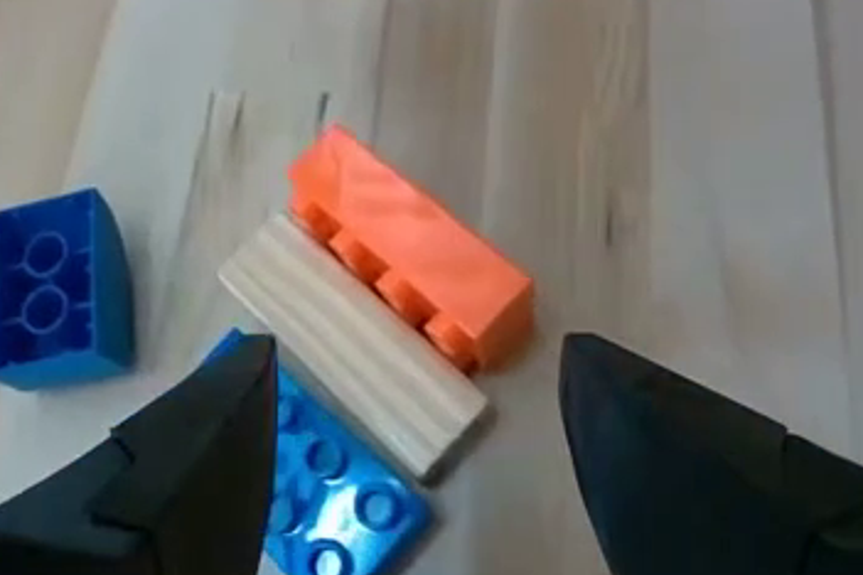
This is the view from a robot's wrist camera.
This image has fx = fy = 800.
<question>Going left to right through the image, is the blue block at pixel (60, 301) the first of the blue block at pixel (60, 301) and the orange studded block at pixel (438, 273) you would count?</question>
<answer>yes</answer>
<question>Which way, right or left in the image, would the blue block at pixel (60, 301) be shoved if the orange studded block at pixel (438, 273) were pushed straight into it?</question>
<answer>left</answer>
